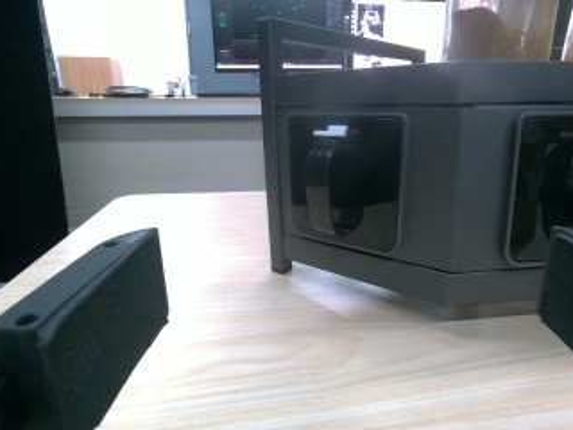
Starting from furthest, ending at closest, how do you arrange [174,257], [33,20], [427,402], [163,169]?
[163,169], [33,20], [174,257], [427,402]

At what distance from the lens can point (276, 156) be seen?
0.795ft

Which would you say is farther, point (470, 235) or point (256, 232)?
point (256, 232)

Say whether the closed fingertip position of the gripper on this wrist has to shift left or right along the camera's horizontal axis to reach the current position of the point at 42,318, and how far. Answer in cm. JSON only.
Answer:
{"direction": "left", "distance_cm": 5.3}

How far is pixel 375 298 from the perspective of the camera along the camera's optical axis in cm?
23.2

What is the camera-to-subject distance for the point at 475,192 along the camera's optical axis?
178 mm

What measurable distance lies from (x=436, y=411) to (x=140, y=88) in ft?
5.475

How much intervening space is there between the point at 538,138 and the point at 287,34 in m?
0.148

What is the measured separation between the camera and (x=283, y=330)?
0.202 m

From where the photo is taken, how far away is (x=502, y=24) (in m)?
0.254

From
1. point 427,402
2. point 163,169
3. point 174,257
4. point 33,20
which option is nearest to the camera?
point 427,402

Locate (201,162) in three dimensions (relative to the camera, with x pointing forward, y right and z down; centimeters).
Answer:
(161.3, -34.2, -21.5)

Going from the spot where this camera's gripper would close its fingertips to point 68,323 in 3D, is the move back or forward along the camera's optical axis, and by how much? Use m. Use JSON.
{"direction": "back", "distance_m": 0.052}

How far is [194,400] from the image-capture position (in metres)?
0.155

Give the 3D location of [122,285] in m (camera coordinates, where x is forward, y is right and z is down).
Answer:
(0.076, -0.031, 0.013)

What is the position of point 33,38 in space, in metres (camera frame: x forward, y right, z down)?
(1.166, -0.725, -0.507)

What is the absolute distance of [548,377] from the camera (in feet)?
0.523

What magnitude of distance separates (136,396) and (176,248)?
17.0 cm

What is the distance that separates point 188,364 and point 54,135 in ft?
4.116

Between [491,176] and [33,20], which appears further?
[33,20]

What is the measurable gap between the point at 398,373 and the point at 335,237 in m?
0.085

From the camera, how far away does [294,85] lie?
0.728ft

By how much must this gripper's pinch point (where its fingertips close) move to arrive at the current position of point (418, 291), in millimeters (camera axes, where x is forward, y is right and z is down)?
(89, 52, 32)

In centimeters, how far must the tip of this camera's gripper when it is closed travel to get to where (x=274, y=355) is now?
9.2

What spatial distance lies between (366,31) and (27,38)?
131.9 centimetres

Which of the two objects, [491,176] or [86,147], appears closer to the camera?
[491,176]

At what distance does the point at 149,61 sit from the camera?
3.548 meters
